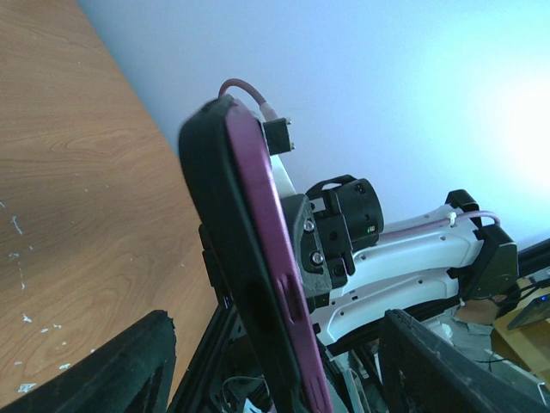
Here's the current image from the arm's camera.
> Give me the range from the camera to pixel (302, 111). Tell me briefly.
The distance between the lens and pixel (302, 111) is 712 millimetres.
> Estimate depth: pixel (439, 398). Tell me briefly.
The camera is separated from pixel (439, 398) by 61 millimetres.
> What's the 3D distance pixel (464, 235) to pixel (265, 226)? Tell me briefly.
As the crow flies, pixel (464, 235) to pixel (265, 226) is 356 millimetres.
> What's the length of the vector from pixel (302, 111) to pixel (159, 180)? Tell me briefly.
A string stretched from pixel (302, 111) to pixel (159, 180) would measure 327 millimetres.
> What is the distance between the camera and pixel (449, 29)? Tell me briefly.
Pixel (449, 29) is at a depth of 635 millimetres.
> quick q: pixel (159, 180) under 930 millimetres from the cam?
yes
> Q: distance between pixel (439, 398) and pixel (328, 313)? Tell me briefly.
The distance of pixel (439, 398) from pixel (328, 313) is about 392 millimetres.
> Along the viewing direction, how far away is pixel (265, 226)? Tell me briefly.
Pixel (265, 226) sits 79 millimetres from the camera.
